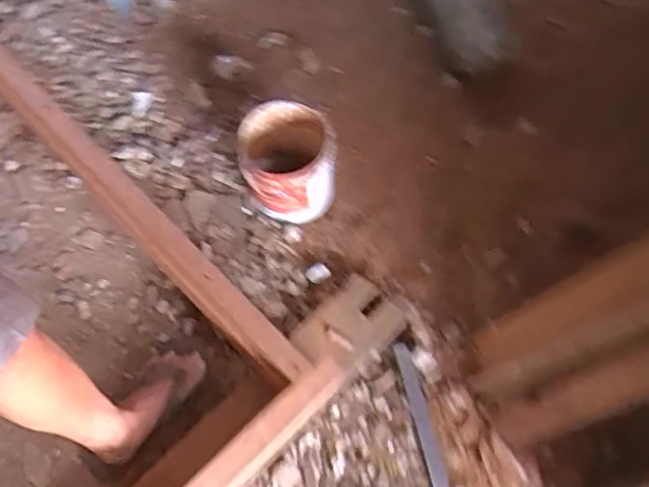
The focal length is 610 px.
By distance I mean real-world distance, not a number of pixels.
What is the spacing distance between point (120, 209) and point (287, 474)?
56.8 cm

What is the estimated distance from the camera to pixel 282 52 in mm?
1492

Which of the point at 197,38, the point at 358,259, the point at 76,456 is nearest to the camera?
the point at 76,456

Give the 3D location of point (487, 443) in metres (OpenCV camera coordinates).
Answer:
(0.283, 0.352, 1.141)

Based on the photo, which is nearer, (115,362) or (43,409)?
(43,409)

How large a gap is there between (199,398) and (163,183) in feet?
1.535

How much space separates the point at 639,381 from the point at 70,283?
98.6 centimetres

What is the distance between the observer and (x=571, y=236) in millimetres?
1306

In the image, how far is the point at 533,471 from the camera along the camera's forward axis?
3.722 ft

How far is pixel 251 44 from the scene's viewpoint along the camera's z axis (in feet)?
5.075

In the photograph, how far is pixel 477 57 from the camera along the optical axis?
4.622 ft

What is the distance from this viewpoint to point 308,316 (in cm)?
118.5

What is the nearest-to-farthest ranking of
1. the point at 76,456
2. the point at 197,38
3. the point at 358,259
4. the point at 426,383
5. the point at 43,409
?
the point at 43,409 → the point at 76,456 → the point at 426,383 → the point at 358,259 → the point at 197,38

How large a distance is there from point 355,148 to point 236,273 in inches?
15.09

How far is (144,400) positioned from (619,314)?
0.758 m

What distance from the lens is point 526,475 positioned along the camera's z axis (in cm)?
112.9

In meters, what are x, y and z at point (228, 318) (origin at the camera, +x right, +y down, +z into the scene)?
(-0.168, 0.130, 1.059)

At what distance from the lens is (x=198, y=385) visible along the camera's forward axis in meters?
1.100

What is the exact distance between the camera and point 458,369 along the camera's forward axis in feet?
3.941

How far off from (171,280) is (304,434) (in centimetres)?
38.1

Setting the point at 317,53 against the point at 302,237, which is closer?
the point at 302,237

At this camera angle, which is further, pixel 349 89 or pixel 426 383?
pixel 349 89

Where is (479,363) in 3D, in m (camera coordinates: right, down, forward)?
(0.281, 0.220, 1.177)
